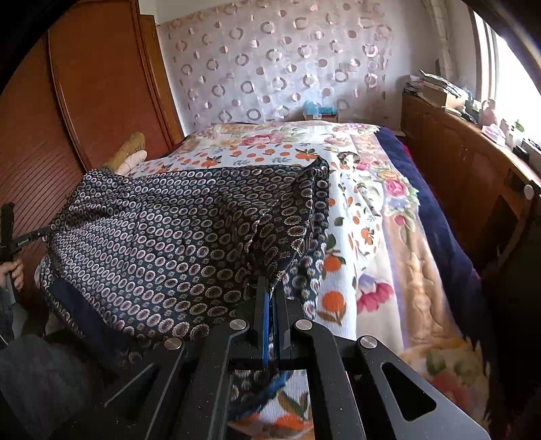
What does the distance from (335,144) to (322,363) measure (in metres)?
1.302

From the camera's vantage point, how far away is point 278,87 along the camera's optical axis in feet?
5.833

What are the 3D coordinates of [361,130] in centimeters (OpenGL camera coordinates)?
(65.6, 72.1, -126.2)

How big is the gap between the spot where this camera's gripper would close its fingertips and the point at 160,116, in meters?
1.605

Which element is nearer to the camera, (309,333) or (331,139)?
(309,333)

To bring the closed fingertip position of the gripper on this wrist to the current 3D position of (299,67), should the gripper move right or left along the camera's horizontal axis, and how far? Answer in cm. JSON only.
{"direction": "right", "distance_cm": 29.4}

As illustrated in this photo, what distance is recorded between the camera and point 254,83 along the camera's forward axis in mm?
1766

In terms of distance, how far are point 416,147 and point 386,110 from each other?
1.988ft

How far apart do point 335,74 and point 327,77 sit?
9.7cm

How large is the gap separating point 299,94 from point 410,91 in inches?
45.11

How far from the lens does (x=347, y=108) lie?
5.846 feet

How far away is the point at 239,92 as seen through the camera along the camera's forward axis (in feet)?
6.108

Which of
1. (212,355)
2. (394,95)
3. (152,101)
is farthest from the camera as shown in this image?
(394,95)

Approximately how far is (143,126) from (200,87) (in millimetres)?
1175

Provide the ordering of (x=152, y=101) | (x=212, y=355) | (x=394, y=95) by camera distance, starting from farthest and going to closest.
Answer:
(x=394, y=95) > (x=152, y=101) > (x=212, y=355)

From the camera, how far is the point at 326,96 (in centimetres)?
175.1

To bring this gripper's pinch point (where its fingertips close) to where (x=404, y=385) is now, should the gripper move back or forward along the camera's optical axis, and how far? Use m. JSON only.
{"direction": "back", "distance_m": 0.081}

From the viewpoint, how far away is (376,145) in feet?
3.582

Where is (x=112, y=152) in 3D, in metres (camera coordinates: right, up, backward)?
(-0.889, 0.455, -0.884)

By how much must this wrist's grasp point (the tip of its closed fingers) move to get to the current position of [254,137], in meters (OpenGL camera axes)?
(-0.103, 0.707, -1.244)

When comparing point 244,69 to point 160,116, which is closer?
point 160,116

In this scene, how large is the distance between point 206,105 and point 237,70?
56.0cm

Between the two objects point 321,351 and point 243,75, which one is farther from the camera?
point 243,75

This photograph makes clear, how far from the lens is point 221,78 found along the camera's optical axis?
5.732 ft

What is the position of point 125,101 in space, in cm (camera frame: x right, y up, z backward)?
(-87.5, 80.3, -87.0)

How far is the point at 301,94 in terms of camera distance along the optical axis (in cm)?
179.8

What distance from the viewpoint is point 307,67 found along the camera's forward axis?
156.2 cm
